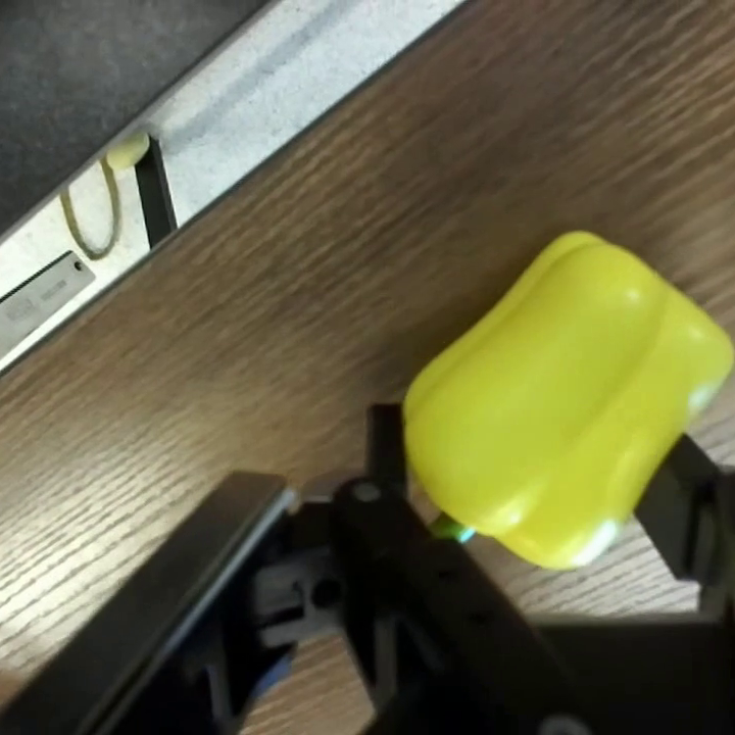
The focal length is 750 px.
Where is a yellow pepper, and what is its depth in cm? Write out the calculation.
Pixel: (565, 403)
Edges: (459, 337), (653, 474)
Size in the image = sqrt((653 - 459)^2 + (474 - 337)^2) = 237 px
Real size: about 4.6 cm
Depth = focal length * real size / size in the image = 750 * 4.6 / 237 = 14.6 cm
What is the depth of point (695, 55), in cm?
13.9
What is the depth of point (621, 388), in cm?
13.9
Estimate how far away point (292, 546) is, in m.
0.12
